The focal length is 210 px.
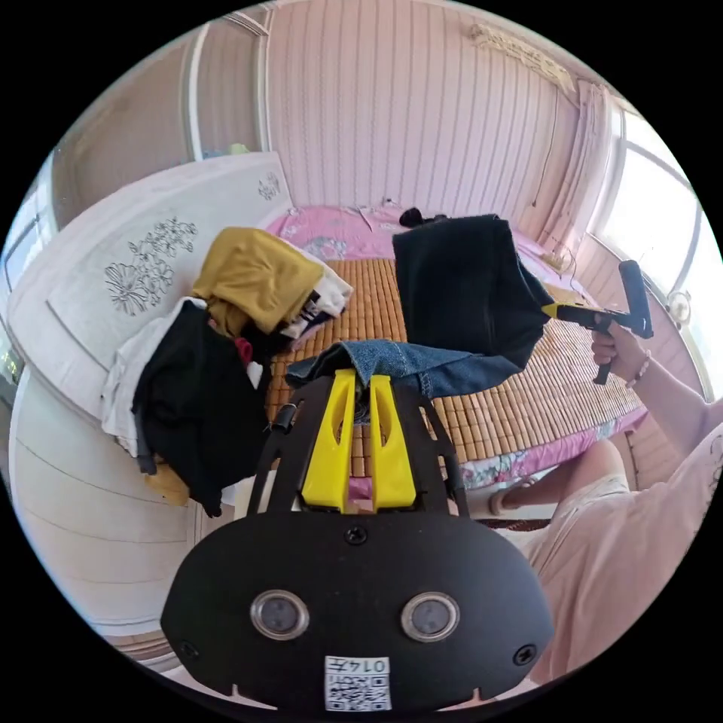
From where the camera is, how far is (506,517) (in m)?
0.704

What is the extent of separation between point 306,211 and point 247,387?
5.904 feet

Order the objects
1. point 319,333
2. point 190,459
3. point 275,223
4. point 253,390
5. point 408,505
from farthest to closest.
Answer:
1. point 275,223
2. point 319,333
3. point 253,390
4. point 190,459
5. point 408,505

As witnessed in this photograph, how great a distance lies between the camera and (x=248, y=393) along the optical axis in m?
0.369

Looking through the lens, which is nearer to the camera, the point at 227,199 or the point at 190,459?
the point at 190,459

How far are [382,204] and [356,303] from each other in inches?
61.45

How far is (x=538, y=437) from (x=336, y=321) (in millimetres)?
688

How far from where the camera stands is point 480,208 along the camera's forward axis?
154.2 cm

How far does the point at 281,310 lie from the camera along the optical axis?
1.462 ft

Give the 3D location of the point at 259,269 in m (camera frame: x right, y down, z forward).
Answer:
(-0.254, -0.243, 0.446)

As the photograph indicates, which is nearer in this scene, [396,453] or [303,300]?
[396,453]

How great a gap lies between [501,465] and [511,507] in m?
0.586

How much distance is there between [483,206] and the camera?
1.516m

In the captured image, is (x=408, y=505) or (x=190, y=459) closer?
(x=408, y=505)

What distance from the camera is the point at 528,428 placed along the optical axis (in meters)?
0.455

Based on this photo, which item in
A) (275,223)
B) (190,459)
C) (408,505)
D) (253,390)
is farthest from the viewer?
(275,223)

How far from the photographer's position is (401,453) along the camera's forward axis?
7.5 centimetres

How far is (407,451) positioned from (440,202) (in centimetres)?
228.6

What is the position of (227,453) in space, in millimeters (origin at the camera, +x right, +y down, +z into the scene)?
(-245, 150, 317)

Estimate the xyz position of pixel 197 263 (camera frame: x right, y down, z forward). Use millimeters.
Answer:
(-628, -399, 592)

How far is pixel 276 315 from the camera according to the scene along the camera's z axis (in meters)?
0.436

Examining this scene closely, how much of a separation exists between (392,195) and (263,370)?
195.1 cm

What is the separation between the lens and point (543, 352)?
0.614m
